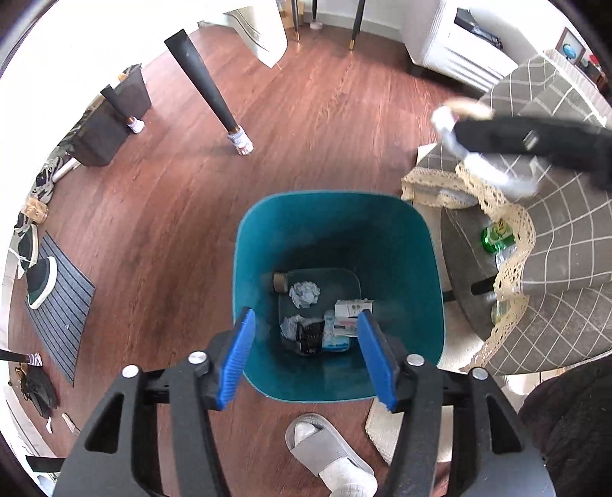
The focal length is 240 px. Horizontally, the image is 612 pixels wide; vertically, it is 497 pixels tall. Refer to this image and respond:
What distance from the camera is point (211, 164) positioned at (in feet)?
2.012

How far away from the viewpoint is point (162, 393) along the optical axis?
2.44 inches

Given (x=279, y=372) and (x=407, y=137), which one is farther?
(x=407, y=137)

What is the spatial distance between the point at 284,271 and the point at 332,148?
1.289 ft

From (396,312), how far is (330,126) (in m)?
0.595

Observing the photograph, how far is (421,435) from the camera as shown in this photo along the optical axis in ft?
0.140

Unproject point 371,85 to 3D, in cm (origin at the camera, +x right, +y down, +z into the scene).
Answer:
(27.7, -69.3, 75.8)

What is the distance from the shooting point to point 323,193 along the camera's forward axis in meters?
0.260

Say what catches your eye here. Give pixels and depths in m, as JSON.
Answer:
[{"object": "teal trash bin", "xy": [336, 213], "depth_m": 0.307}, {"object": "dark wrapper", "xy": [310, 336], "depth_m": 0.440}, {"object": "green bottle", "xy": [497, 236], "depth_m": 0.361}, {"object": "dining table leg", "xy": [206, 87], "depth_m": 0.372}, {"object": "small box", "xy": [352, 307], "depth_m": 0.454}]

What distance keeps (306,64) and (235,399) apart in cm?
123.9

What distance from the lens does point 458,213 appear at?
0.432 m

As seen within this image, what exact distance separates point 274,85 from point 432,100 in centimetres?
68.0

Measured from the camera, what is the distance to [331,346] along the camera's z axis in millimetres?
443

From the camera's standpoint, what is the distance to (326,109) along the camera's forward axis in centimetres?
69.1

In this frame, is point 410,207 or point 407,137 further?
point 407,137

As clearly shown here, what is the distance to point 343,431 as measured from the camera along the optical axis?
0.415 meters

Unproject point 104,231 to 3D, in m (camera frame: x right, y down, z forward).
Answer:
(-0.638, -0.069, 0.546)

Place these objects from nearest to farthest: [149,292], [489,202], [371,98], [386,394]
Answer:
1. [386,394]
2. [489,202]
3. [149,292]
4. [371,98]
